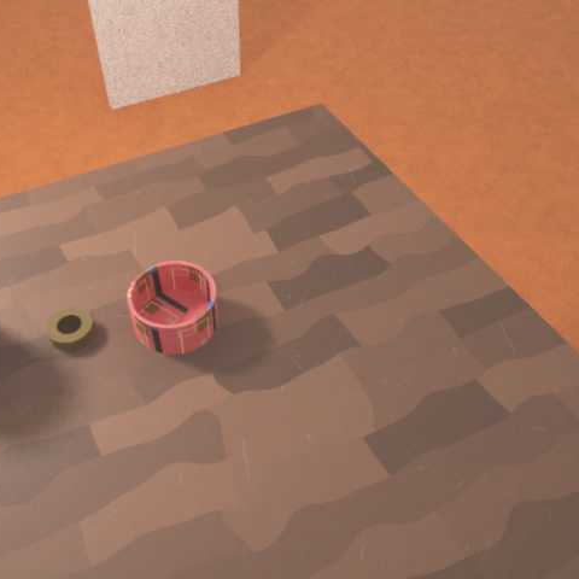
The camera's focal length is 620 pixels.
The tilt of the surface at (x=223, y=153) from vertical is 90°.
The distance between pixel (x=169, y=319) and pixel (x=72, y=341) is 13 centimetres.
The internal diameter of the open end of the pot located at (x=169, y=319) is 10 centimetres.
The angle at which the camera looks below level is 49°.
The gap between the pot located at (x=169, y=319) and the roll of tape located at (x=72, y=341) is 5 centimetres.
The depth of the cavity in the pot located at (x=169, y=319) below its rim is 5 centimetres.
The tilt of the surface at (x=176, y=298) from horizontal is 0°.
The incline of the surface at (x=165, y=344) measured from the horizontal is 89°.
